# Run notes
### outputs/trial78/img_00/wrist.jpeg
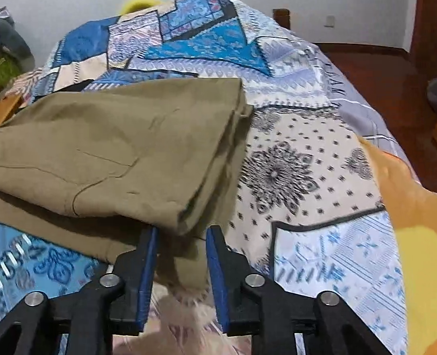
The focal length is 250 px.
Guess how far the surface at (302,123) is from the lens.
32.8 cm.
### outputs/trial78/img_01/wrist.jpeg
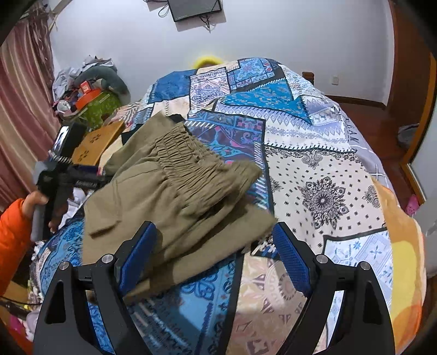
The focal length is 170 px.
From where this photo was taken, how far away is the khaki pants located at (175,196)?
13.6 cm.
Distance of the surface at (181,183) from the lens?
14.3 cm.
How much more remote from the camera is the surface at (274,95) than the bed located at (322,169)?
21.2 cm.
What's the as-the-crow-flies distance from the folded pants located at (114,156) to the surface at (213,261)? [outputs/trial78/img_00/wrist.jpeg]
14.1 cm.
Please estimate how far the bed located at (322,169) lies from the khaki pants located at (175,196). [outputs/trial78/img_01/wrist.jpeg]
28.4 cm.
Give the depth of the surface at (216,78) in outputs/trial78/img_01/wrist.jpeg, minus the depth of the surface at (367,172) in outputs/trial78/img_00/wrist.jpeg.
38.9 cm.
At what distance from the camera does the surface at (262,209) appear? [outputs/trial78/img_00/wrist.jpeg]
24.5 cm.
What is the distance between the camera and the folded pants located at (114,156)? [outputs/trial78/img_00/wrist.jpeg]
19.5 cm.
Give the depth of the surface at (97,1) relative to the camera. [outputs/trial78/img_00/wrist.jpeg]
108.9 cm.
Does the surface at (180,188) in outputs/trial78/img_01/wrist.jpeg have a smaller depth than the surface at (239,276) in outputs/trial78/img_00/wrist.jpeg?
Nope.
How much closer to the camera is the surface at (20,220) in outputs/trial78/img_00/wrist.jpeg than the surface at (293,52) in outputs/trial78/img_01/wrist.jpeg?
88.7 cm.
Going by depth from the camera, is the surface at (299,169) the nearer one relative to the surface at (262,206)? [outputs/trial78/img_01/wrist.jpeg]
Nope.
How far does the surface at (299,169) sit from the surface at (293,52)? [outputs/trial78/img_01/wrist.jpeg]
141.1 cm.
